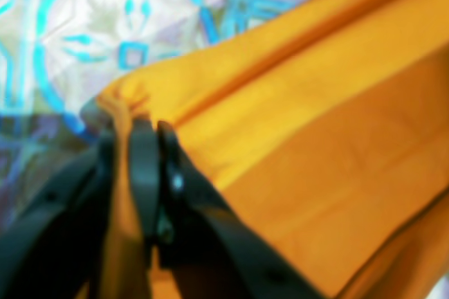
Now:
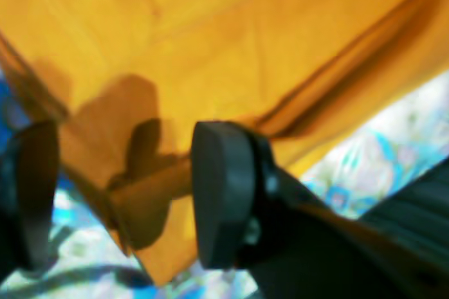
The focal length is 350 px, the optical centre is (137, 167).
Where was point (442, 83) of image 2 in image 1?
[438, 290]
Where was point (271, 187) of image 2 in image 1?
on the gripper
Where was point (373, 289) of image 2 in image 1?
on the gripper
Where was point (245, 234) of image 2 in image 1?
on the gripper
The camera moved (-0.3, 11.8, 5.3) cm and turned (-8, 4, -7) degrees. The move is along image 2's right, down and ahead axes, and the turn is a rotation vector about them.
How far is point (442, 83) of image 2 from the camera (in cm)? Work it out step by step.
Same point in image 1: (438, 290)
Lens distortion: too large to triangulate
Estimated depth ≈ 20.1 cm
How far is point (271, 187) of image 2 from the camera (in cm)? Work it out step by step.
Same point in image 1: it moves with the camera, so can't triangulate
Estimated depth ≈ 8.3 cm
